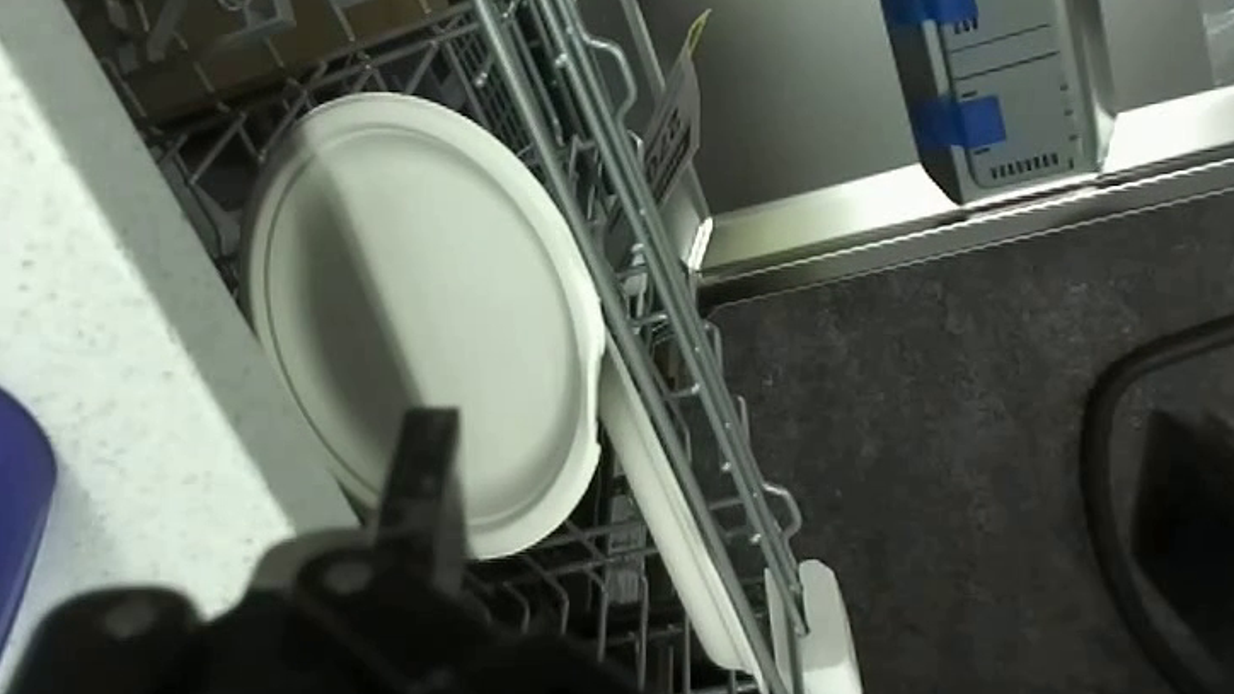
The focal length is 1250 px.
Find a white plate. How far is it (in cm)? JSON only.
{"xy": [425, 304], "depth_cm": 46.9}
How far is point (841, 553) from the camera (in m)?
1.39
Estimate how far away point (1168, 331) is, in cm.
120.2
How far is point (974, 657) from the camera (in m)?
1.44
